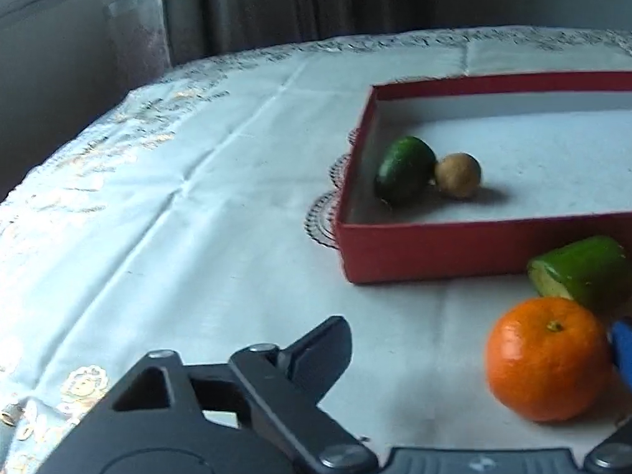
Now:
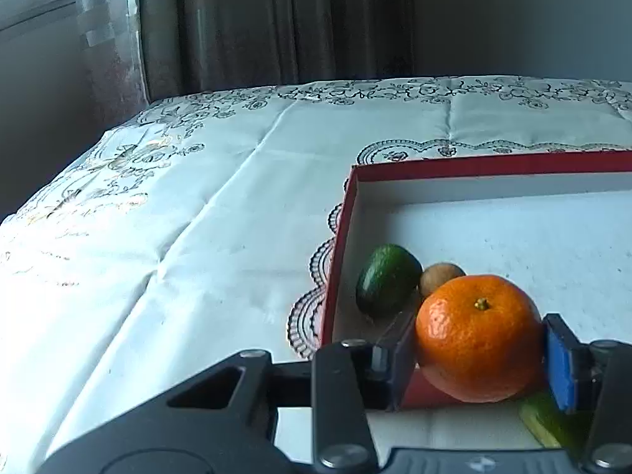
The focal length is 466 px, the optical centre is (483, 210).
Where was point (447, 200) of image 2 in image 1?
[463, 117]
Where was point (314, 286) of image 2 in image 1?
[334, 188]
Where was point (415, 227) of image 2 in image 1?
[433, 138]
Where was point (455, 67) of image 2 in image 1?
hidden
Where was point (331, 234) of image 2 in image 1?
[350, 146]
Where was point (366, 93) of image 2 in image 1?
[385, 43]
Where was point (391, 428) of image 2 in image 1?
[403, 298]
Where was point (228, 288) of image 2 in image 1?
[250, 195]
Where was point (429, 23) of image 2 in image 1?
out of view
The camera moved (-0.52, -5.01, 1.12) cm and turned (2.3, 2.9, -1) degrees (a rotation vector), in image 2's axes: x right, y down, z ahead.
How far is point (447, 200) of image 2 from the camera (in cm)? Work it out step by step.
Same point in image 1: (463, 117)
Lens distortion: small
With the camera's turn undone = (463, 117) rotated by (-2.3, -2.9, 1) degrees = (441, 135)
Parallax in y = 135 - 200 = -65 px
Pixels from centre = 135 - 210 = -75 px
Depth = (focal length · move down - pixels from centre · move ahead) / parallax = (466 · (-5.01) - (-75) · 1.12) / (-65) = (-2334.66 - (-84)) / (-65) = -2250.66 / (-65) = 34.6 cm
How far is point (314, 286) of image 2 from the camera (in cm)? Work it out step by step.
Same point in image 1: (334, 188)
Lens distortion: too large to triangulate
Depth by eye ≈ 26.5 cm
